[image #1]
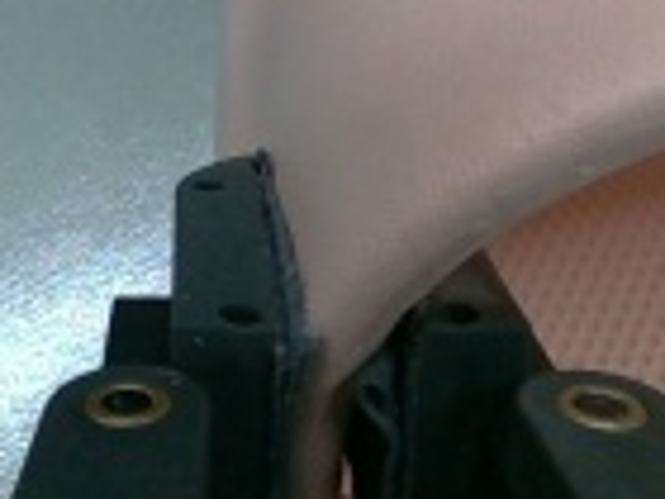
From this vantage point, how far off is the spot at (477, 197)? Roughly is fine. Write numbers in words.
Three inches
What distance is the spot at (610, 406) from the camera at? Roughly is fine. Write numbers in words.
Three inches
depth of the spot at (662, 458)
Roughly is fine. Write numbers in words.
Three inches
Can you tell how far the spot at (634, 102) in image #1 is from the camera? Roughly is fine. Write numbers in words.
Three inches
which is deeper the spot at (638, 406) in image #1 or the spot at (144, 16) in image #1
The spot at (144, 16) in image #1
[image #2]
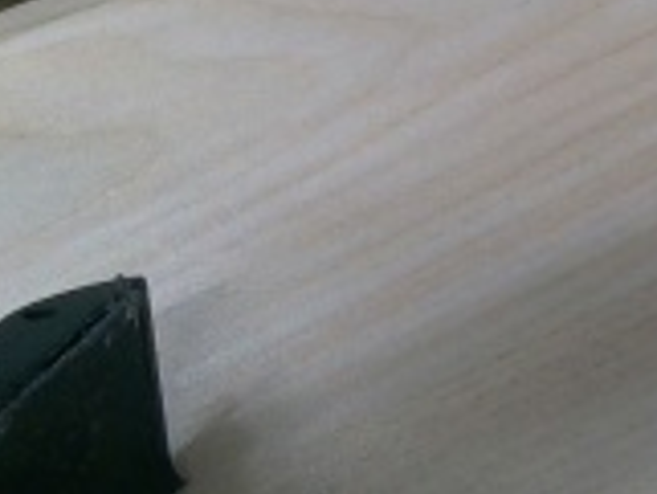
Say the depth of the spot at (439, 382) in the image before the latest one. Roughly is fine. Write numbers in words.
Three inches
